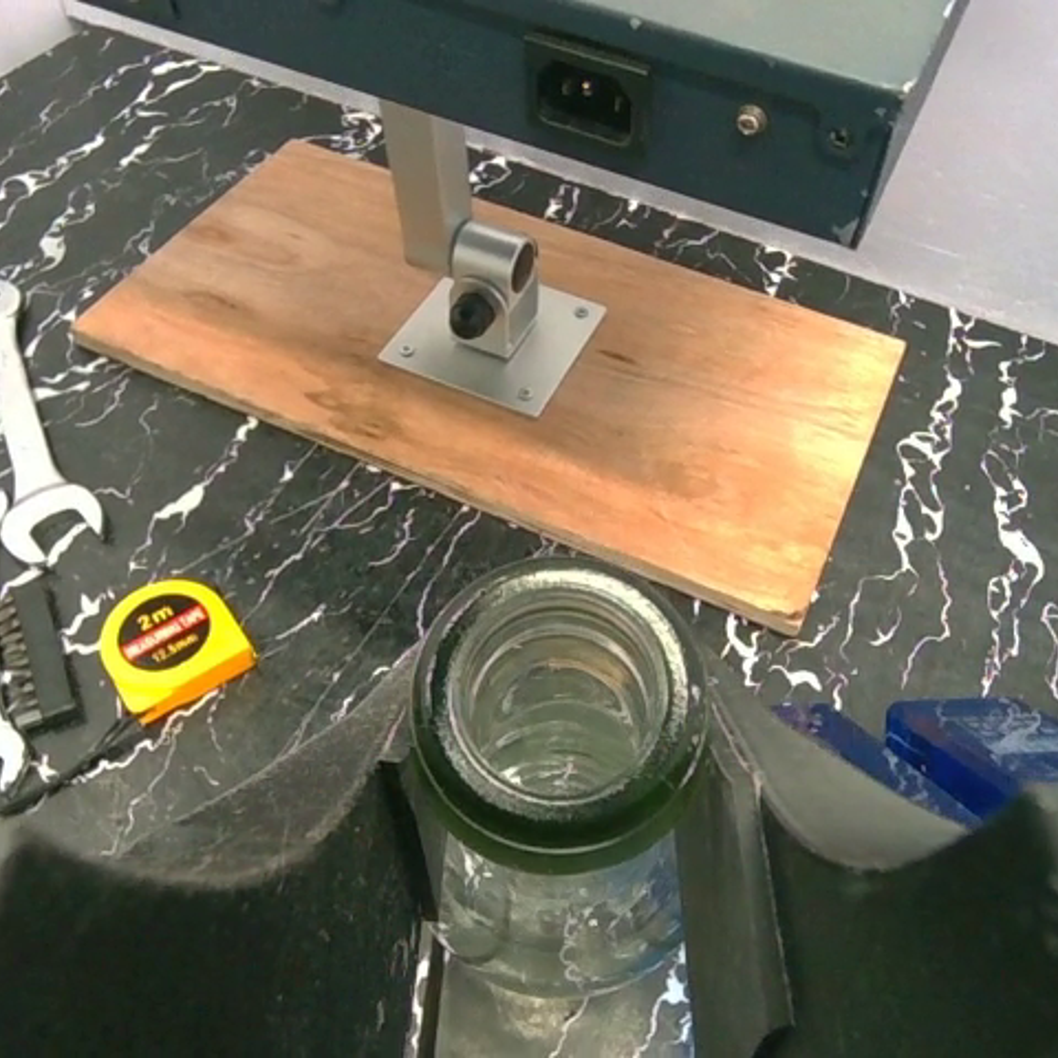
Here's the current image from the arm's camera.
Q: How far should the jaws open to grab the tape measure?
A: It measures about 56mm.
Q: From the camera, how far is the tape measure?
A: 420mm, roughly.
